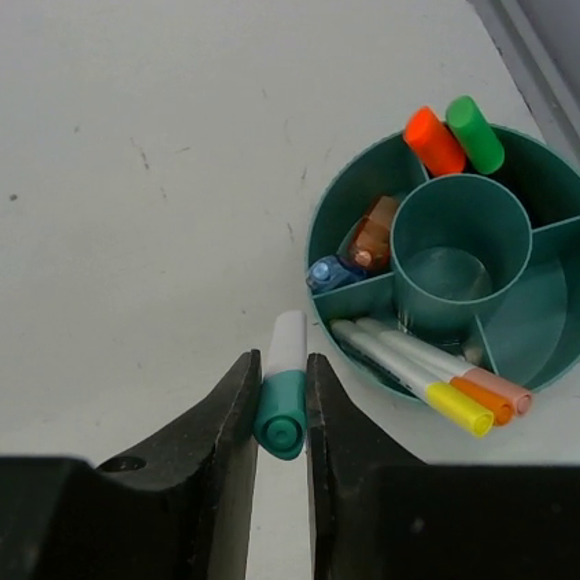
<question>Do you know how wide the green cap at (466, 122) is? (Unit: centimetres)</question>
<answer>approximately 1.6cm</answer>
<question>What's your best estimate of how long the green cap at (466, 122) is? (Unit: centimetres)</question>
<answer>approximately 4.1cm</answer>
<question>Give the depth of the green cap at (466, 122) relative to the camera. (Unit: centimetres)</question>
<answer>approximately 25.0cm</answer>
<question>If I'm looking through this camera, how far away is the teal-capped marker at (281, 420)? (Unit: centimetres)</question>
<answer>approximately 11.9cm</answer>
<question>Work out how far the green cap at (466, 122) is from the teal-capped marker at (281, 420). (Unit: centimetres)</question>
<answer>approximately 18.9cm</answer>
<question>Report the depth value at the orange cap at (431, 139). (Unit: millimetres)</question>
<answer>approximately 259mm</answer>
